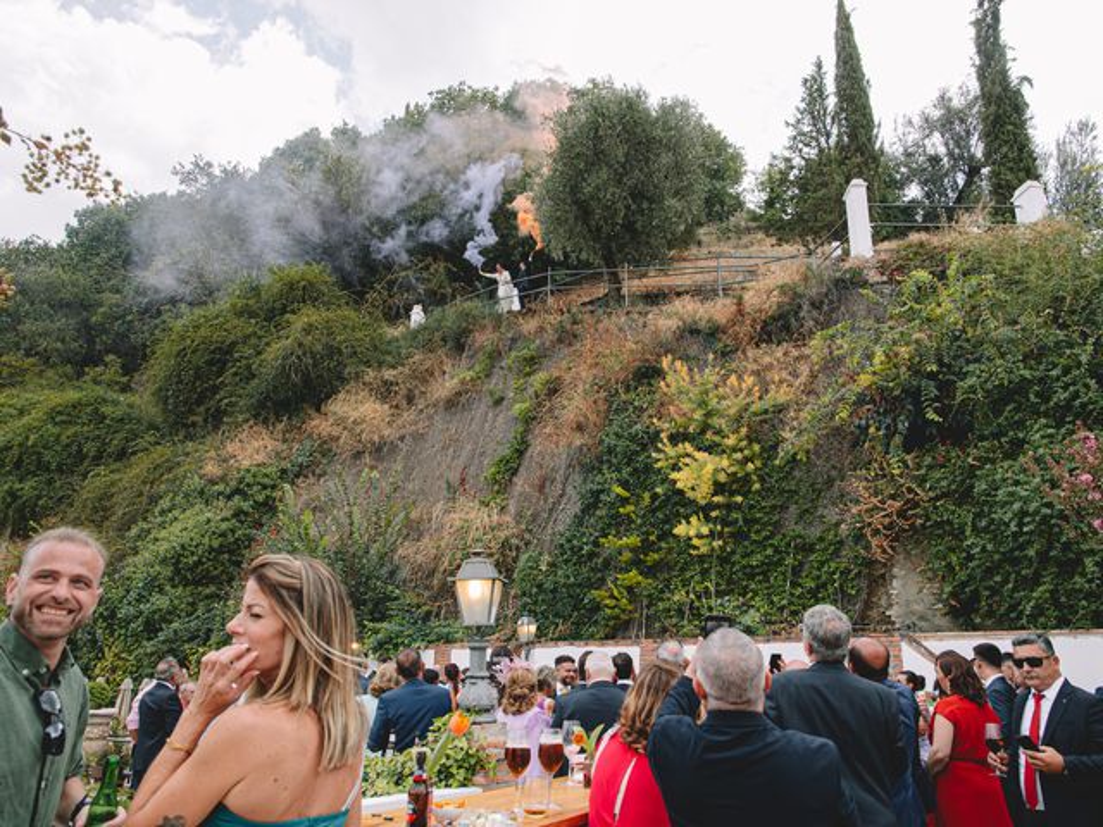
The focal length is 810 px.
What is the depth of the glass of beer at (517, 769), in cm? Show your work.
Opposite edges: (522, 731), (522, 817)
Physical size ≈ 37.0 cm
Apparent size = 817 − 731 = 86 px
Distance from the camera = focal length × physical size ÷ apparent size = 810 × 37.0 ÷ 86 = 348.5 cm
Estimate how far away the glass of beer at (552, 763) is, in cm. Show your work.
Opposite edges: (547, 728), (551, 806)
Physical size ≈ 33.6 cm
Apparent size = √((551 − 547)² + (806 − 728)²) = 78 px
Distance from the camera = focal length × physical size ÷ apparent size = 810 × 33.6 ÷ 78 = 348.9 cm
